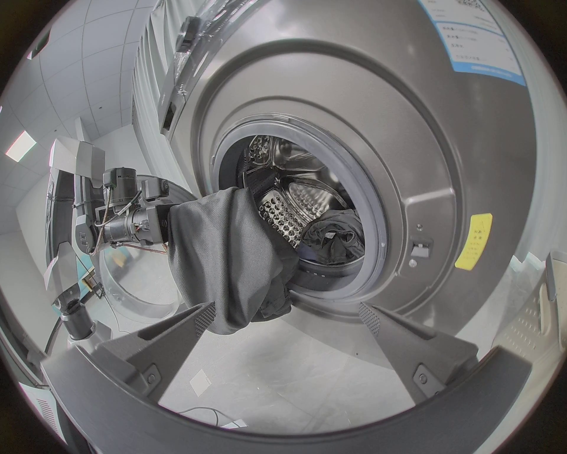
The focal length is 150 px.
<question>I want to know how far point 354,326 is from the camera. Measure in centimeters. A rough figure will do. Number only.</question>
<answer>25</answer>
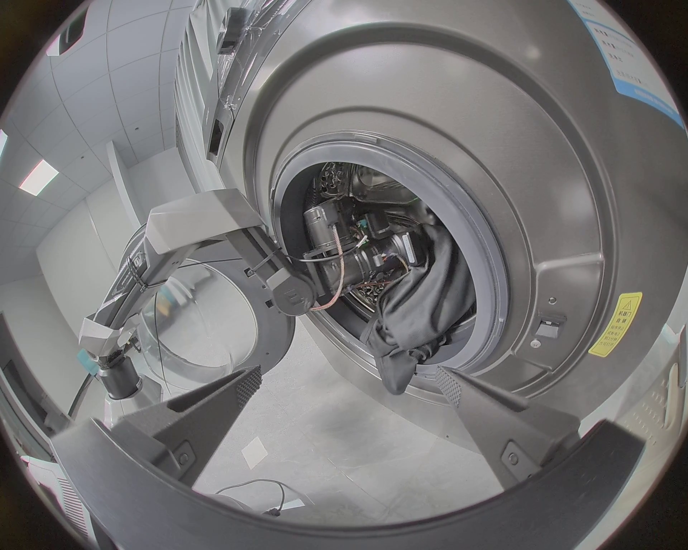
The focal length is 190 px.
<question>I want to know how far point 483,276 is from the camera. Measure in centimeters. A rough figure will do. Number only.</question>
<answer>11</answer>
